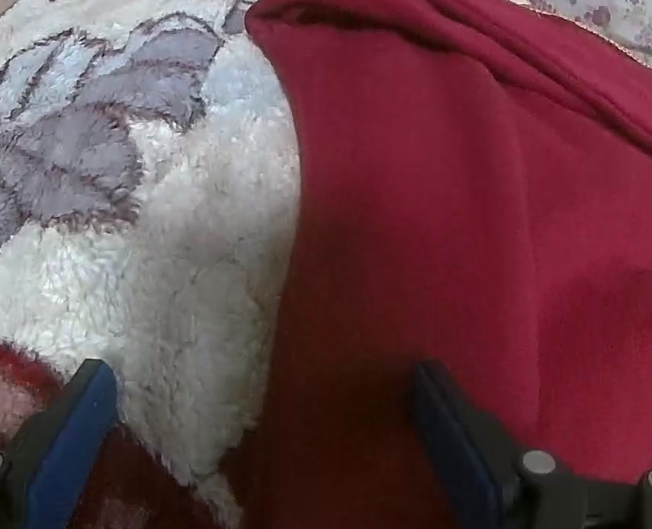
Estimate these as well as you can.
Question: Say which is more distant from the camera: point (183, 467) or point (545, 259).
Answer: Point (545, 259)

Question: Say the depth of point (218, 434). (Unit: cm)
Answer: Approximately 11.8cm

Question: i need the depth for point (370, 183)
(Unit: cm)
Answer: Approximately 15.1cm

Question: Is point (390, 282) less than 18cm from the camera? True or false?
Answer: True

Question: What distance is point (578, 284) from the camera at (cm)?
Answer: Approximately 15.5cm

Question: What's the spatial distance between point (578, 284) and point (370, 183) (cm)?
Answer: Approximately 8.6cm

